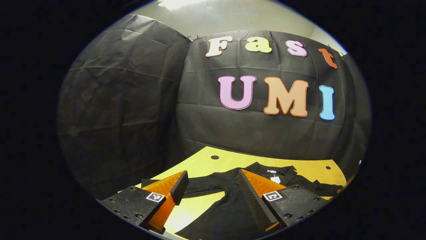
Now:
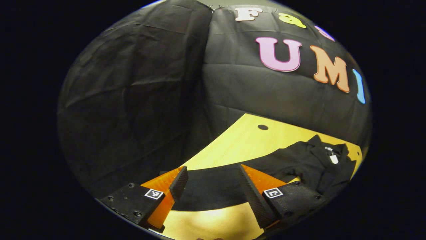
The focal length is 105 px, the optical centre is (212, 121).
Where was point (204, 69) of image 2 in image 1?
[177, 108]
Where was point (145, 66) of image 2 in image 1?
[131, 111]
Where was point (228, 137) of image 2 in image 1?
[183, 164]
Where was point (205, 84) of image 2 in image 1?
[177, 120]
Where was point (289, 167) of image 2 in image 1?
[217, 184]
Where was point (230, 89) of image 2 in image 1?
[196, 125]
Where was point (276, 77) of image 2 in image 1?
[231, 115]
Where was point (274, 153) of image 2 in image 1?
[210, 175]
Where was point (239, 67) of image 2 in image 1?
[203, 107]
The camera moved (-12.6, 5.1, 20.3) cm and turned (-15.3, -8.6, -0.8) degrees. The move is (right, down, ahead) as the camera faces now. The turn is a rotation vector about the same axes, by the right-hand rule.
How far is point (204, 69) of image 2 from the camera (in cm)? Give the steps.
Same point in image 1: (177, 108)
Lens distortion: too large to triangulate
Depth ≈ 69.9 cm
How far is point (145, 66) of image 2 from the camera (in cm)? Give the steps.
Same point in image 1: (131, 111)
Lens distortion: too large to triangulate
Depth ≈ 31.3 cm
